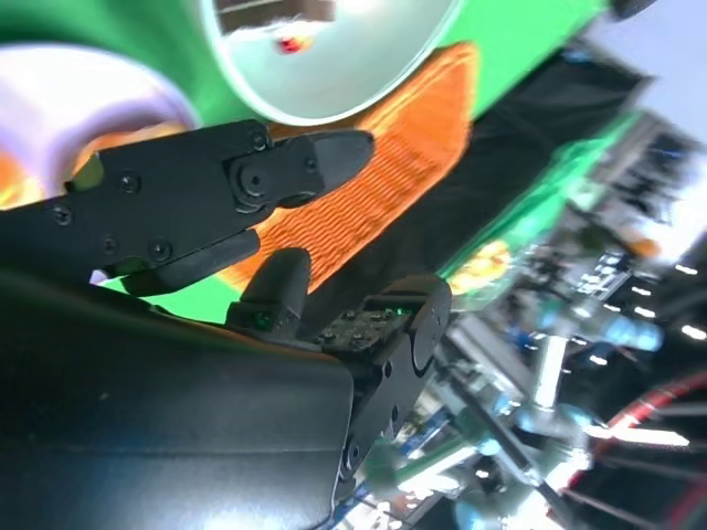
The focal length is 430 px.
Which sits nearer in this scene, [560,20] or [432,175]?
[432,175]

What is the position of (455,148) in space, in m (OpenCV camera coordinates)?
(0.117, -0.140, 0.519)

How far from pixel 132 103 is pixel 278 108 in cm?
9.6

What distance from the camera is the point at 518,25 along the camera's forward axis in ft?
2.21

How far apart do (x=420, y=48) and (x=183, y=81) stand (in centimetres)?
18.0

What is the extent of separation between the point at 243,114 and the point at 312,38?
0.282 feet

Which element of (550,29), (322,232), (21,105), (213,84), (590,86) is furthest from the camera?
(590,86)

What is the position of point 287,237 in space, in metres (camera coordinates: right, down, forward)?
(-0.079, -0.029, 0.478)

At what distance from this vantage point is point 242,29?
0.915 feet

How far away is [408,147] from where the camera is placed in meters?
0.52

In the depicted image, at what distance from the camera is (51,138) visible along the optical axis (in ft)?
0.85

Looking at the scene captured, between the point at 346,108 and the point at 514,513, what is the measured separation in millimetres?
1682

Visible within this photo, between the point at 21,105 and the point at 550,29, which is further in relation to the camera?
the point at 550,29

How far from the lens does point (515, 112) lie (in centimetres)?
133.7

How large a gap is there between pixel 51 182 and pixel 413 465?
1.40m

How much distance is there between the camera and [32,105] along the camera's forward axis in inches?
9.44

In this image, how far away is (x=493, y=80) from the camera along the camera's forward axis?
75.0 centimetres

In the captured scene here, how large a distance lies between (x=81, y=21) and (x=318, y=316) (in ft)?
2.50

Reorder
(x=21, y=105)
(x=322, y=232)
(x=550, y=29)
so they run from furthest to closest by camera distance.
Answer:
(x=550, y=29), (x=322, y=232), (x=21, y=105)

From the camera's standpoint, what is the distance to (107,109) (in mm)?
273

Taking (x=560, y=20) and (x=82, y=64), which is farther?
(x=560, y=20)

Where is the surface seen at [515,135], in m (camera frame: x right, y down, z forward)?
(0.477, -0.394, 1.306)

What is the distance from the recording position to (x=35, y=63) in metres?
0.23
